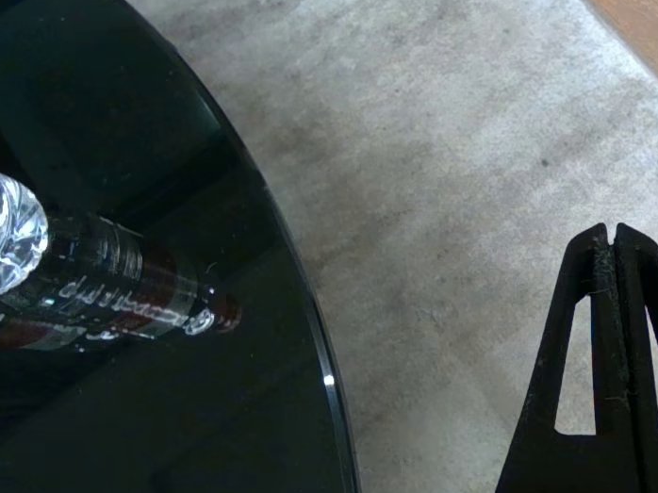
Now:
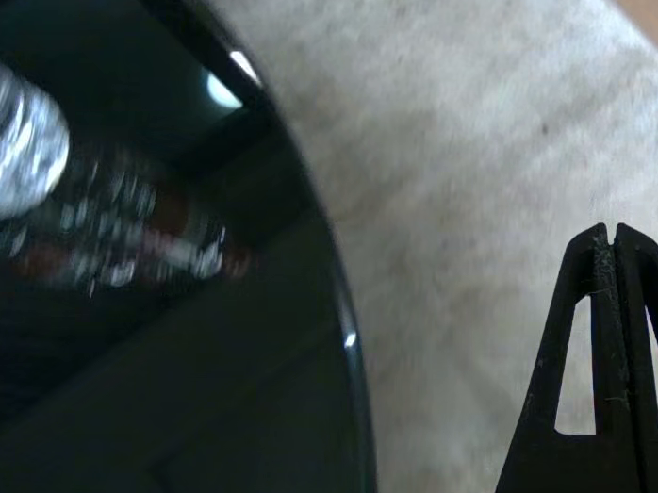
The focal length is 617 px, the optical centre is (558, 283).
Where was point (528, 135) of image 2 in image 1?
[527, 167]
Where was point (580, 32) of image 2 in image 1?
[580, 62]
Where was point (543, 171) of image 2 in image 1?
[543, 204]
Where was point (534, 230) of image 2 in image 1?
[533, 266]
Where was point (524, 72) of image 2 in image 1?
[523, 102]
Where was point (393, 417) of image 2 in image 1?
[390, 457]
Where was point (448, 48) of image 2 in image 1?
[446, 78]
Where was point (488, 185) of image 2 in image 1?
[487, 219]
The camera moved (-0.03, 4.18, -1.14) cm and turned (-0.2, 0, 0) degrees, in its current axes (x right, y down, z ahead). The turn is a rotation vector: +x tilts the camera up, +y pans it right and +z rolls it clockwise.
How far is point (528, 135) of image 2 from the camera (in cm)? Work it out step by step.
In image 1: (527, 167)
Lens distortion: small
With the camera's turn undone = (527, 167) rotated by (0.2, 0, 0) degrees = (527, 165)
Disparity in y = 165 - 135 = 30 px
Pixels from centre = 165 - 283 = -118 px
Depth = (focal length * move down - pixels from centre * move ahead) / disparity = (617 * 4.18 - (-118) * (-1.14)) / 30 = (2579.06 - 134.52) / 30 = 2444.54 / 30 = 81.5 cm
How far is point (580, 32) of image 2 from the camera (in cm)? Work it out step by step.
In image 1: (580, 62)
Lens distortion: small
With the camera's turn undone = (580, 62) rotated by (0.2, 0, 0) degrees = (580, 60)
Disparity in y = 60 - 32 = 28 px
Pixels from centre = 60 - 283 = -223 px
Depth = (focal length * move down - pixels from centre * move ahead) / disparity = (617 * 4.18 - (-223) * (-1.14)) / 28 = (2579.06 - 254.22) / 28 = 2324.84 / 28 = 83.0 cm
